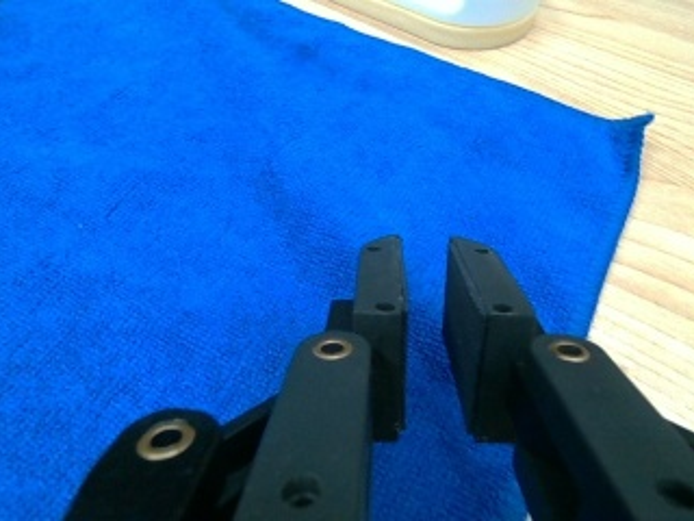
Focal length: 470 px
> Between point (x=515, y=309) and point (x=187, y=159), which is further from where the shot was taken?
Point (x=187, y=159).
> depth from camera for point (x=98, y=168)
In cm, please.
17.5 cm, roughly.
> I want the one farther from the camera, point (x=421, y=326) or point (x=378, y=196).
It's point (x=378, y=196).
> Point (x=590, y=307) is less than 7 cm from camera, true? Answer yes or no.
no
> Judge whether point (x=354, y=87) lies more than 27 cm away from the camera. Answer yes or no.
no
